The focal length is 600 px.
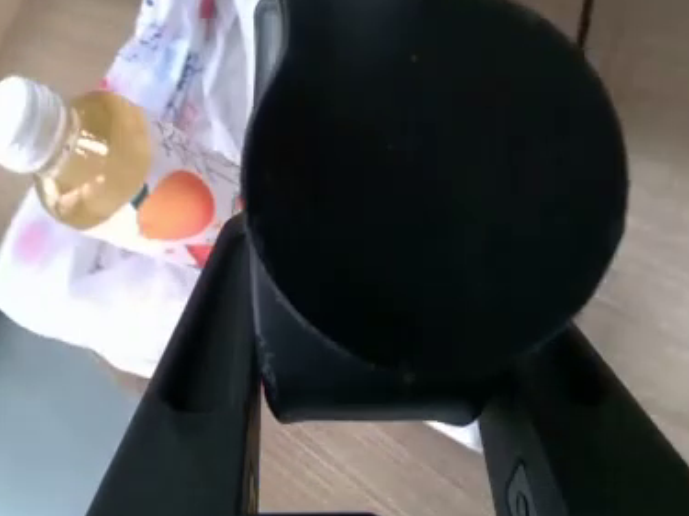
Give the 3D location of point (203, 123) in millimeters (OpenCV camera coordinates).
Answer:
(-106, -99, 437)

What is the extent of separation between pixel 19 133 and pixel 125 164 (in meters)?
0.05

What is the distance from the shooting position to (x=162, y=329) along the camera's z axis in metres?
0.34

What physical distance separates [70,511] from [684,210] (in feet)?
4.69

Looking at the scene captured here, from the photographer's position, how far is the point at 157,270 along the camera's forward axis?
34.5 centimetres

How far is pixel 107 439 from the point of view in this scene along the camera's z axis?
133.6 centimetres

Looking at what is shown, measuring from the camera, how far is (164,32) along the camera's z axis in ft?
1.50

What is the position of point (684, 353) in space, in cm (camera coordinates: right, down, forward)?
(14.3, 4.1, 26.4)

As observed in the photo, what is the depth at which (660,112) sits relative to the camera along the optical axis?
0.30m

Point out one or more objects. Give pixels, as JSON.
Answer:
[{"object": "container", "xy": [430, 169]}]

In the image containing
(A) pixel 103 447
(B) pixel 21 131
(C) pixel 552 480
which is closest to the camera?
(C) pixel 552 480

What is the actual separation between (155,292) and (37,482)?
1.34 meters

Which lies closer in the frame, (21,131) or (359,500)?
(21,131)

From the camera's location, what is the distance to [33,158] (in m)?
0.25

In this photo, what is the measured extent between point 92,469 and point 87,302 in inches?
45.69

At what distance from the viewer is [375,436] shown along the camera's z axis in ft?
1.03

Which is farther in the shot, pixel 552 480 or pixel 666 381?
pixel 666 381

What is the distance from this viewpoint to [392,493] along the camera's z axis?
0.988ft
